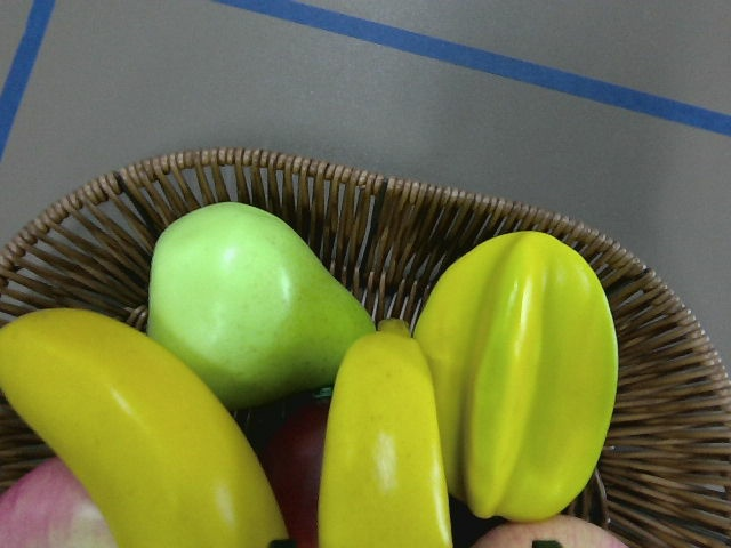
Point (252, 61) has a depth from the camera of 25.0 cm.
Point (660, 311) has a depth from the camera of 20.2 cm.
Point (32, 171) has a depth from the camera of 24.3 cm.
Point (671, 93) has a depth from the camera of 25.4 cm.
